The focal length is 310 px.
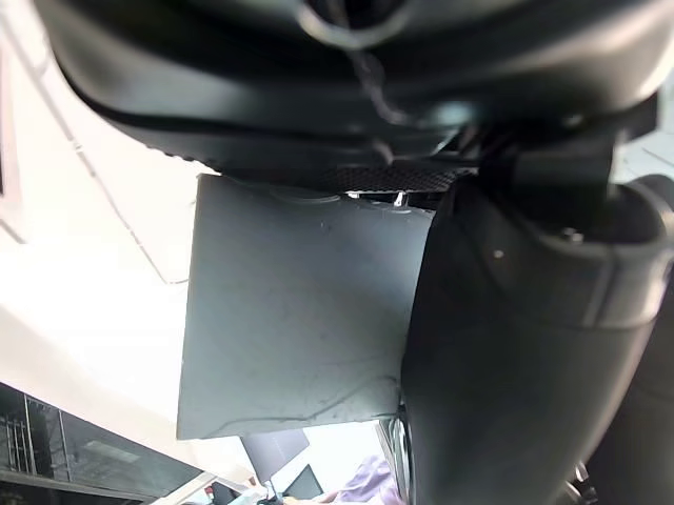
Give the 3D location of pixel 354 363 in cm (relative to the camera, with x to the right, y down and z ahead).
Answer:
(0.1, 2.5, 8.3)

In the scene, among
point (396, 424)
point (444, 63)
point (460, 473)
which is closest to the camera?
point (444, 63)

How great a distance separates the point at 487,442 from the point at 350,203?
2.38 inches

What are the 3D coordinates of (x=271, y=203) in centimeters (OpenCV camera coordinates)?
(-2.0, -1.6, 7.7)

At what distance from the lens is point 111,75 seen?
4.4 cm

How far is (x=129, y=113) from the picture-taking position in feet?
0.165

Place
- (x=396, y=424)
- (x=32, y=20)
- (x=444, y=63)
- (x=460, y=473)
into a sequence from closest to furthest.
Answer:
(x=444, y=63), (x=460, y=473), (x=396, y=424), (x=32, y=20)

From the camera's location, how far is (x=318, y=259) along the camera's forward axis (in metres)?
0.081

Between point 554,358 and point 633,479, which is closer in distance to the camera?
point 554,358

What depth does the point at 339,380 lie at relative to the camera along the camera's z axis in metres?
0.082

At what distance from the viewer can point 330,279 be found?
0.082 meters

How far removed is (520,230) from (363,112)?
3.0 centimetres

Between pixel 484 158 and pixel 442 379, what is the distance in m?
0.045

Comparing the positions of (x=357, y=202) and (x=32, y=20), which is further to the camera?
(x=32, y=20)

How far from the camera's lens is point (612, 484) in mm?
92

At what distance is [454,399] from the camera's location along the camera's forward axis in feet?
0.210

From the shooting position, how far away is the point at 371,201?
0.083m

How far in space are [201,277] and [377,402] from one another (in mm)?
55

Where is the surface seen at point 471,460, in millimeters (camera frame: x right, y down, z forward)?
(24, 38, 62)

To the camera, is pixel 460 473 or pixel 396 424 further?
pixel 396 424

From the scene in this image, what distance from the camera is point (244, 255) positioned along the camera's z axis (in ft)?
0.249
